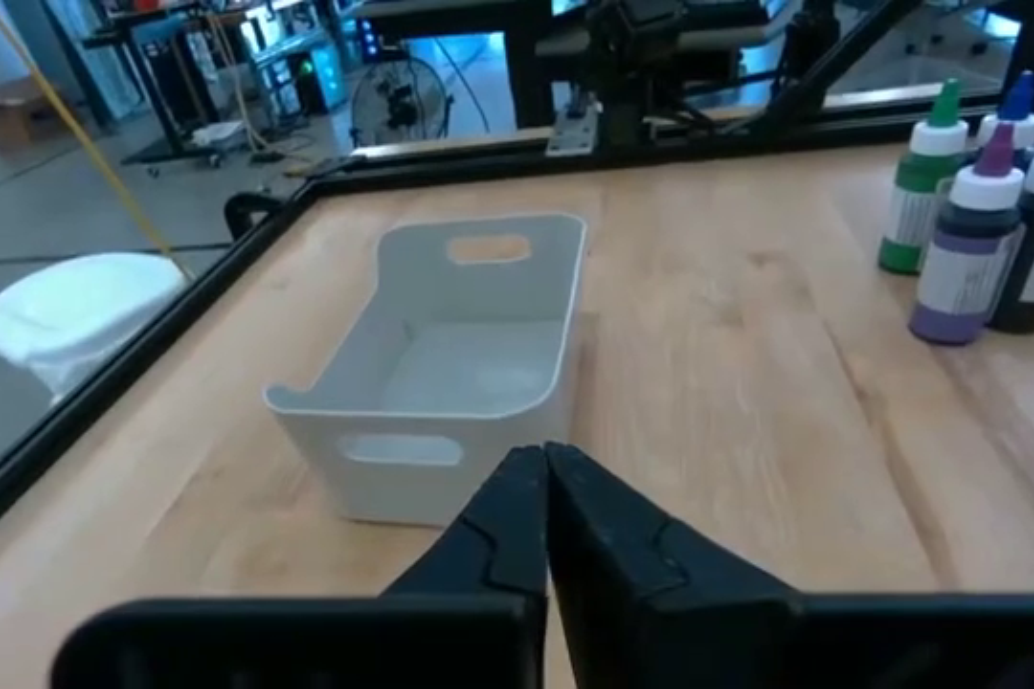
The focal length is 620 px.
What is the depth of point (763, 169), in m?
0.62
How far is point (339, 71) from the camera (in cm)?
429.4
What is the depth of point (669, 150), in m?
0.67
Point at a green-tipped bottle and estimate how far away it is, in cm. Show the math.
Position in the image: (927, 169)
Endpoints: (888, 271), (958, 91)
Size in pixels = sqrt((958 - 888)^2 + (271 - 91)^2) = 193 px
Actual size ≈ 11.6 cm
Depth = focal length * actual size / size in pixels = 620 * 11.6 / 193 = 37.3 cm
